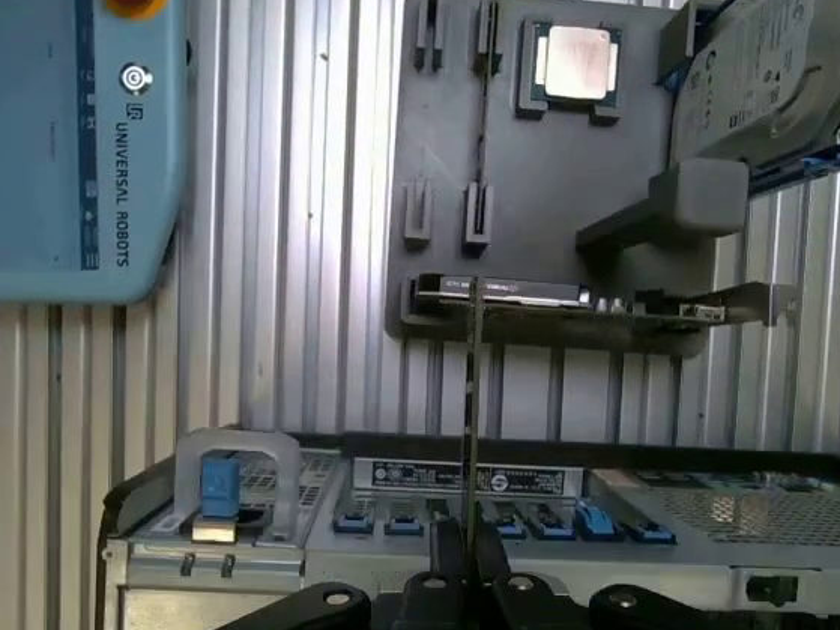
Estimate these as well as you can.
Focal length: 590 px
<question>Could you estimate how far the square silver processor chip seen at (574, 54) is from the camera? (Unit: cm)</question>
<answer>35.0 centimetres.</answer>
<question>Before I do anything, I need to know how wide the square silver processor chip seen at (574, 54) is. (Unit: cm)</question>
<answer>4.8 centimetres.</answer>
